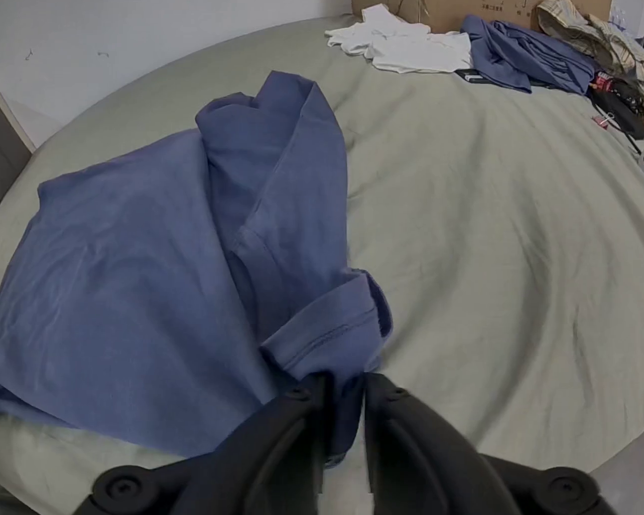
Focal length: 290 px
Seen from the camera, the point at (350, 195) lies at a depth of 0.22 metres.
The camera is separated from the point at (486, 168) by 0.22 metres.
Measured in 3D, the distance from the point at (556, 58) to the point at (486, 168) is 0.40 metres.
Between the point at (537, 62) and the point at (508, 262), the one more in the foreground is the point at (508, 262).
